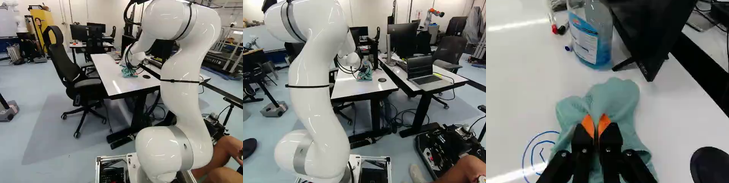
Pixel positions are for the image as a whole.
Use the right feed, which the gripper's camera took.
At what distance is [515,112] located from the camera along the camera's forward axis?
0.262 metres

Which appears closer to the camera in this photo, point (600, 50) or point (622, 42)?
point (600, 50)

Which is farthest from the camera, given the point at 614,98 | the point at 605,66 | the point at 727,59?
the point at 727,59

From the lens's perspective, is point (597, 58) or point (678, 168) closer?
point (678, 168)

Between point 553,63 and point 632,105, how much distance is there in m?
0.242

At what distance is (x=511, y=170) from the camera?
0.206 meters

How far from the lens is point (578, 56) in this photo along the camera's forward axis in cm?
33.9

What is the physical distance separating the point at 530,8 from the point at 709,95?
62.5 cm

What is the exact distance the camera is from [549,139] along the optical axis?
24.0cm

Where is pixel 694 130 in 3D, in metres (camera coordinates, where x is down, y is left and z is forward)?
(0.074, -0.165, 0.271)

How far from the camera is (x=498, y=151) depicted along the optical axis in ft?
0.720

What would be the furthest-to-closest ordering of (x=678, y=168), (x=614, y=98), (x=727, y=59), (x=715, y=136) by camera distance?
(x=727, y=59) > (x=715, y=136) > (x=678, y=168) > (x=614, y=98)

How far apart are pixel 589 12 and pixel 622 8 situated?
10.6cm

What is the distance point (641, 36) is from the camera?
268mm

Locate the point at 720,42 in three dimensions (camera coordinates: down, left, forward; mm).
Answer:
(-140, -326, 421)

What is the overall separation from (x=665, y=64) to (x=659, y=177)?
10.30 inches

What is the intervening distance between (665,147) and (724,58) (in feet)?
1.022

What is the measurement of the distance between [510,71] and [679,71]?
0.425 meters

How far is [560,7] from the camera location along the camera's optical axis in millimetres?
483

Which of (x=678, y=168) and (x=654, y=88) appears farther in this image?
(x=654, y=88)

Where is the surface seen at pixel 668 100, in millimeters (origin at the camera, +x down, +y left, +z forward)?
(20, -132, 305)

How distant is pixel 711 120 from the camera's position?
0.286 metres

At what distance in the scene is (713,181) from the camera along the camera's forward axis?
221 mm
